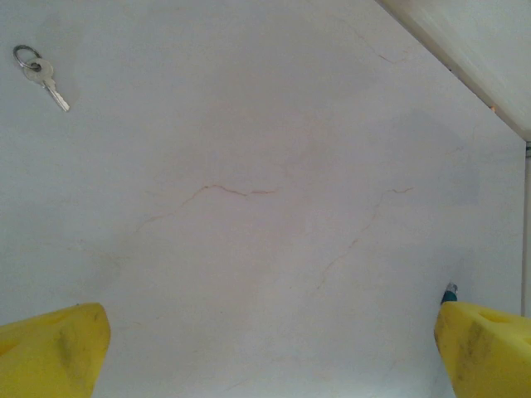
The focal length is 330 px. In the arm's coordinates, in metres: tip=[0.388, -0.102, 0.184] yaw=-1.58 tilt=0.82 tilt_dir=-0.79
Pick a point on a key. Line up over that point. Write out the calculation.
Key: pixel (43, 81)
Spot straight below the gripper: (128, 269)
Offset right in the picture ≈ -0.055 m
Offset up in the picture ≈ 0.121 m
Picture right, in the arm's axes = (cos(yaw), sin(yaw)) = (cos(-1.58), sin(-1.58)) = (-0.009, -1.000)
Picture up, in the arm's axes = (-sin(yaw), cos(yaw)) = (1.000, -0.009)
Move = offset right · picture right + offset up · picture up = -0.055 · (-0.009, -1.000) + 0.121 · (1.000, -0.009) = (0.121, 0.054) m
New position = tip + move = (0.388, -0.102) + (0.121, 0.054) = (0.509, -0.048) m
Distance to move = √(0.121² + 0.054²) = 0.133 m
Lined up already (within 0.02 m)? 0.133 ≥ 0.02, so no
